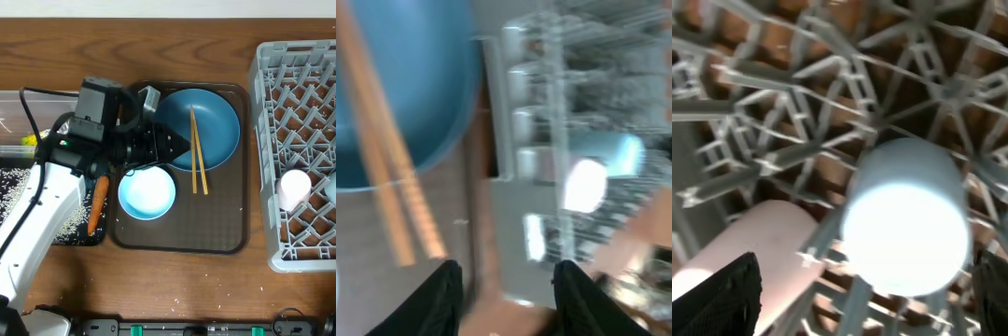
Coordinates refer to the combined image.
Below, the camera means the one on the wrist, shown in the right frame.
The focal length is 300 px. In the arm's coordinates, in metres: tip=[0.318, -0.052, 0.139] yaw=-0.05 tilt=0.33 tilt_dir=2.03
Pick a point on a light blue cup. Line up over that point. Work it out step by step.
Light blue cup: pixel (905, 219)
Where the gripper would land: (876, 228)
Offset right in the image ≈ 0.014 m
Offset up in the image ≈ 0.005 m
Image right, in the arm's axes = (cos(yaw), sin(yaw)) = (cos(-0.05), sin(-0.05)) = (0.999, -0.050)
Image up, in the arm's axes = (-sin(yaw), cos(yaw)) = (0.050, 0.999)
Move = offset right · image right + offset up · image up = 0.014 · (0.999, -0.050) + 0.005 · (0.050, 0.999) = (0.014, 0.004) m
New position = tip + move = (0.318, -0.052) + (0.014, 0.004) = (0.332, -0.048) m
Distance to move = √(0.014² + 0.004²) = 0.015 m
Lined up already (within 0.02 m)? 0.015 < 0.02, so yes
